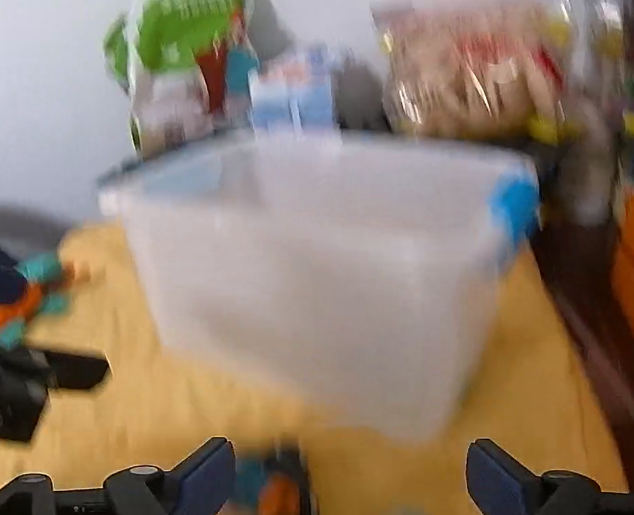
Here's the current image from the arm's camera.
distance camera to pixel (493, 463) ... 10.3 cm.
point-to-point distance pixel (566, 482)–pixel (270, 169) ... 40.6 cm.
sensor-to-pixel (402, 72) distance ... 58.9 cm.
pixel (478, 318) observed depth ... 30.2 cm.
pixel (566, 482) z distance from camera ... 8.1 cm.
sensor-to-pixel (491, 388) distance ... 31.4 cm.
